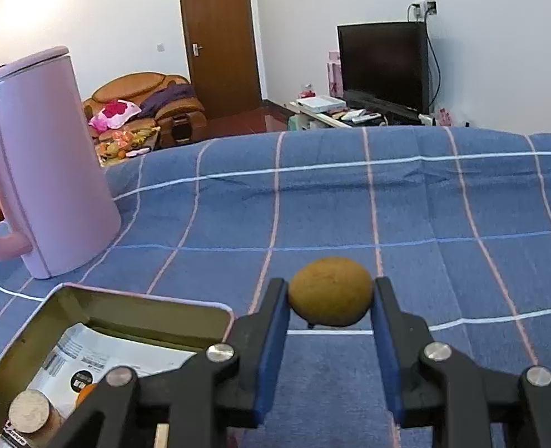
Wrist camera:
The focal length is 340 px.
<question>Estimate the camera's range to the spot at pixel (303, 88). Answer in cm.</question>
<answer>305.0cm</answer>
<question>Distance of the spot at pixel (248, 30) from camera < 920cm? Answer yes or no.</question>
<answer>yes</answer>
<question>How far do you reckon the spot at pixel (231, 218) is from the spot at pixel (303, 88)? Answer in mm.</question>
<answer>3018mm</answer>
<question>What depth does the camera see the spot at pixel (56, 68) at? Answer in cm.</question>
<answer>25.5cm</answer>
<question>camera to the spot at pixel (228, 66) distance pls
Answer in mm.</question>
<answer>3908mm</answer>
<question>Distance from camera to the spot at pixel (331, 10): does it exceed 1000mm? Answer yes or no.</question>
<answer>yes</answer>
